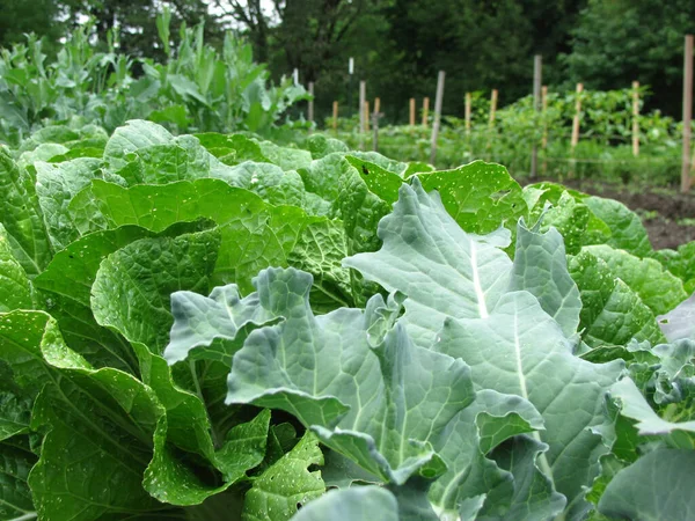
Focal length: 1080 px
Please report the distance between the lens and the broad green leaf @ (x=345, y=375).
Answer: 93.9 centimetres
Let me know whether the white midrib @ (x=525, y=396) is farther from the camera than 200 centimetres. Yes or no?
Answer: No
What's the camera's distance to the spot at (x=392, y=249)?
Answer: 99.8 centimetres
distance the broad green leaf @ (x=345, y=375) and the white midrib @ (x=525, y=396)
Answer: 16.3 centimetres
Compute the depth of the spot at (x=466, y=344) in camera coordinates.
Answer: 96.7 centimetres
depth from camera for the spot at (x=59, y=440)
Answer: 100.2 centimetres
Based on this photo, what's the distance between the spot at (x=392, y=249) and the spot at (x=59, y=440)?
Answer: 35.6 centimetres
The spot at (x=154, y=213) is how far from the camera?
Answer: 102.2 centimetres
